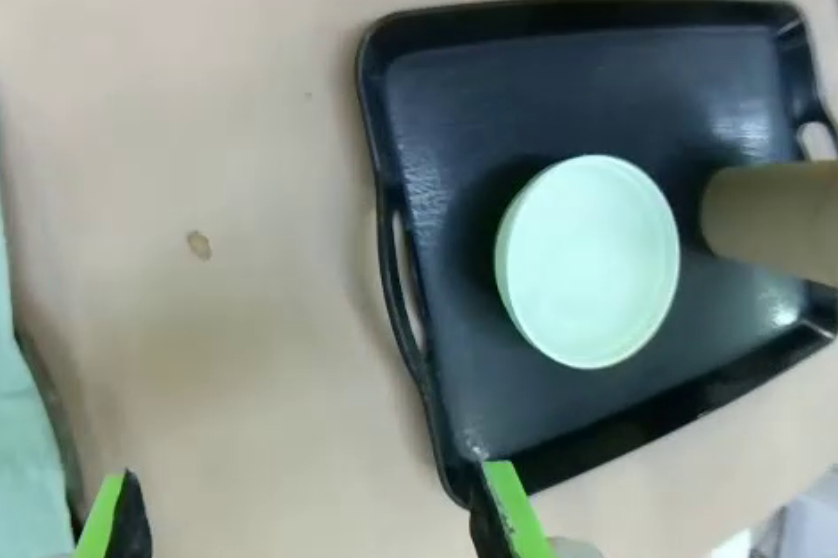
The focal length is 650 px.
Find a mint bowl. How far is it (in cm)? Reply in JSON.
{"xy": [587, 262], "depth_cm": 33.7}
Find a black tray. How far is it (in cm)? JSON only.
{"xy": [583, 79], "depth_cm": 37.7}
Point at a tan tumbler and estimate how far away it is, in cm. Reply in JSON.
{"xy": [815, 221], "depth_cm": 30.3}
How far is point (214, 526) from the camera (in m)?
0.356
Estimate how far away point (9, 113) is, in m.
0.294
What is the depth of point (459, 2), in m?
0.350
